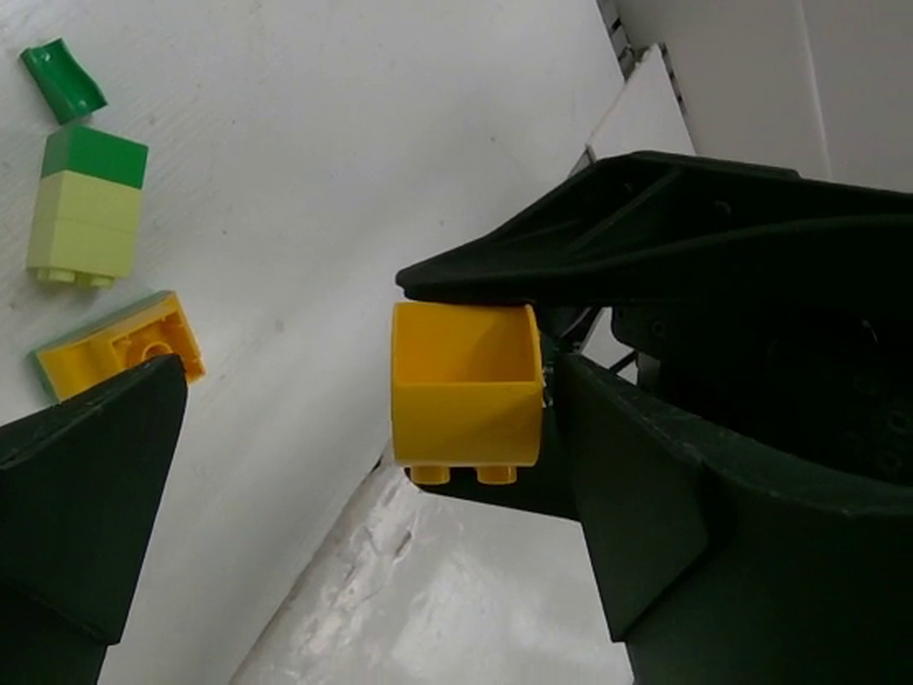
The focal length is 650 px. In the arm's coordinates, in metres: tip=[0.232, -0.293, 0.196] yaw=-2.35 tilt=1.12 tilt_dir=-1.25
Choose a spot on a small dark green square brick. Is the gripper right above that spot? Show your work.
Small dark green square brick: at (81, 149)
Where the gripper would land: (364, 368)
Offset right in the picture: about -0.016 m
Offset up in the picture: about 0.080 m
Picture right, in the arm's axes = (cos(yaw), sin(yaw)) = (cos(-2.35), sin(-2.35)) = (-0.703, -0.711)
Picture up, in the arm's axes = (-sin(yaw), cos(yaw)) = (0.711, -0.703)
Move = offset right * picture right + offset up * picture up = -0.016 * (-0.703, -0.711) + 0.080 * (0.711, -0.703) = (0.068, -0.045) m
Target = tip + move = (0.232, -0.293) + (0.068, -0.045) = (0.300, -0.338) m
Distance to move = sqrt(0.068^2 + (-0.045)^2) = 0.082 m
Lined up (within 0.02 m)? 0.082 >= 0.02, so no
